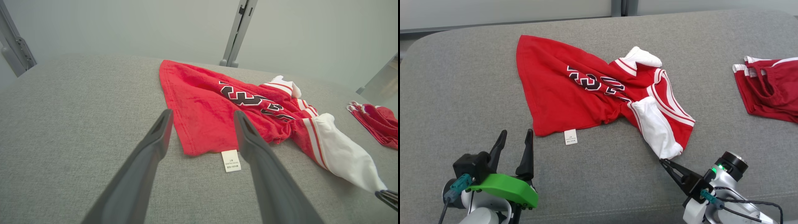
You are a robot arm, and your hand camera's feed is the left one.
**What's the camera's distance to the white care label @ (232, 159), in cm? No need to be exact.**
23 centimetres

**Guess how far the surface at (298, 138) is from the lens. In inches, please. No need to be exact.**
10 inches

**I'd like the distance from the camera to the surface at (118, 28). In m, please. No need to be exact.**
0.67 metres

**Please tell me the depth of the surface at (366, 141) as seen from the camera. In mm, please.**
332 millimetres

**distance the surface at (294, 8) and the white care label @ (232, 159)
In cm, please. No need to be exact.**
80 centimetres

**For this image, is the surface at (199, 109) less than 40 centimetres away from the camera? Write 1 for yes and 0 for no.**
1

